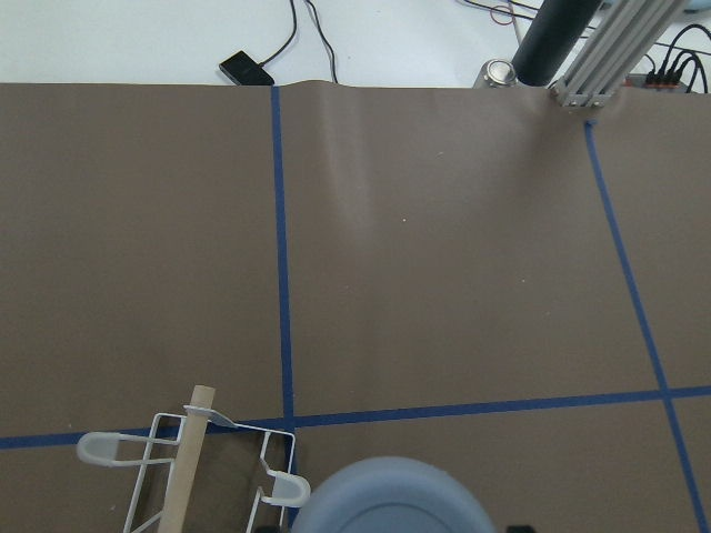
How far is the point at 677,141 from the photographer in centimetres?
66.7

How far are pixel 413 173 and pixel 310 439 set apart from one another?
0.319 meters

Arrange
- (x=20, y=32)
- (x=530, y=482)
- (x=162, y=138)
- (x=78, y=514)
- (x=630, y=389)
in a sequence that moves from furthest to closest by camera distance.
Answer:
(x=20, y=32)
(x=162, y=138)
(x=630, y=389)
(x=530, y=482)
(x=78, y=514)

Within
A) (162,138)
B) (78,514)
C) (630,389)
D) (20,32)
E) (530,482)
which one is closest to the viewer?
(78,514)

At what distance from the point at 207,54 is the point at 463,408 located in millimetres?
594

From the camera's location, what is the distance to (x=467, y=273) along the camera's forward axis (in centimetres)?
57.3

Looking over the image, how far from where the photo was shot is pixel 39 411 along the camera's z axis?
47.8 centimetres

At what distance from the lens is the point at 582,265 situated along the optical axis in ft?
1.940

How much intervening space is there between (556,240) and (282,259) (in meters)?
0.315

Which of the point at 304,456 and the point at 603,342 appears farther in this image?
the point at 603,342

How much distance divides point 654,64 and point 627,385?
54.5 centimetres

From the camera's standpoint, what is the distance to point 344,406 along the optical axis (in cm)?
51.0

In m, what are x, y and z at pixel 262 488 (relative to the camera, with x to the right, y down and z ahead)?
(-0.086, 0.203, 0.476)

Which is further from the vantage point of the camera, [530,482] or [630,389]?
[630,389]

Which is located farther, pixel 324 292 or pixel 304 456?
pixel 324 292

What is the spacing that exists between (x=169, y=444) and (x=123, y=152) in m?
0.322

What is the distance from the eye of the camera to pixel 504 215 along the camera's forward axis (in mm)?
602

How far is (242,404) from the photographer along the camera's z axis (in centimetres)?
50.1

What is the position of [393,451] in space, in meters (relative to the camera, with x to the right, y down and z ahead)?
(0.037, 0.177, 0.501)

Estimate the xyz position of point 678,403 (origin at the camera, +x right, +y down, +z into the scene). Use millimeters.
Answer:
(344, 144, 547)

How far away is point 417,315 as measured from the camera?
550 millimetres

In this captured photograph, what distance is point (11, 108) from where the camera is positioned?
579 millimetres

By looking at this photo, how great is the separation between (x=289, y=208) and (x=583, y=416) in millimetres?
383
